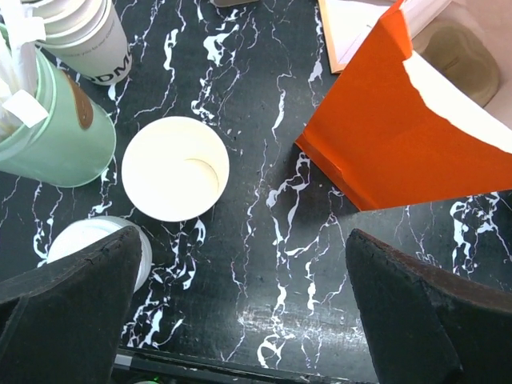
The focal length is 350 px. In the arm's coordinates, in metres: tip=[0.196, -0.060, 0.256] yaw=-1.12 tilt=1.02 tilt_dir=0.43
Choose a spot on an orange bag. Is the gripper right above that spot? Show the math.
Orange bag: pixel (407, 146)
Where the gripper would land: (236, 241)
Offset right in the picture ≈ 0.104 m
Offset up in the picture ≈ 0.057 m
Picture right, in the arm's axes = (cos(yaw), sin(yaw)) = (cos(-1.12), sin(-1.12)) = (0.436, -0.900)
Picture up, in the arm's axes = (-sin(yaw), cos(yaw)) = (0.900, 0.436)
Move = offset right · picture right + offset up · picture up = 0.104 · (0.436, -0.900) + 0.057 · (0.900, 0.436) = (0.097, -0.069) m
Target = tip + move = (0.196, -0.060) + (0.097, -0.069) = (0.293, -0.129) m
Length of the move = √(0.097² + (-0.069)²) = 0.119 m
Lined up (within 0.02 m)? 0.119 ≥ 0.02, so no
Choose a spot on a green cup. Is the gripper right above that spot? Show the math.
Green cup: pixel (59, 152)
Where the gripper would land: (236, 241)
Offset right in the picture ≈ -0.156 m
Offset up in the picture ≈ 0.075 m
Picture right, in the arm's axes = (cos(yaw), sin(yaw)) = (cos(-1.12), sin(-1.12)) = (0.436, -0.900)
Picture up, in the arm's axes = (-sin(yaw), cos(yaw)) = (0.900, 0.436)
Move = offset right · picture right + offset up · picture up = -0.156 · (0.436, -0.900) + 0.075 · (0.900, 0.436) = (-0.001, 0.173) m
Target = tip + move = (0.196, -0.060) + (-0.001, 0.173) = (0.195, 0.113) m
Length of the move = √((-0.001)² + 0.173²) = 0.173 m
Lined up (within 0.02 m)? 0.173 ≥ 0.02, so no
